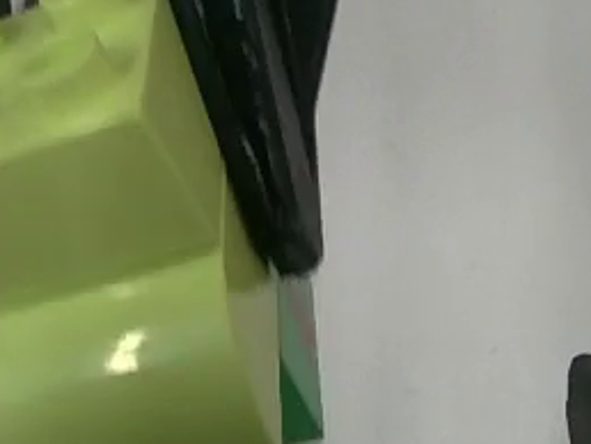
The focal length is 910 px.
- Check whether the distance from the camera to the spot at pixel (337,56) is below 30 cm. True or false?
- False.
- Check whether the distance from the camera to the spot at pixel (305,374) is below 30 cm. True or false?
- True.
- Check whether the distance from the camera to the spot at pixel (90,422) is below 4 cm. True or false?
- False.
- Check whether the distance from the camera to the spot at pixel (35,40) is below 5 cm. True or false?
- False.
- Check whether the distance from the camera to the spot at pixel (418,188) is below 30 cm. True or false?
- False.
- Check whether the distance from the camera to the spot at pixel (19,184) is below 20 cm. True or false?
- True.
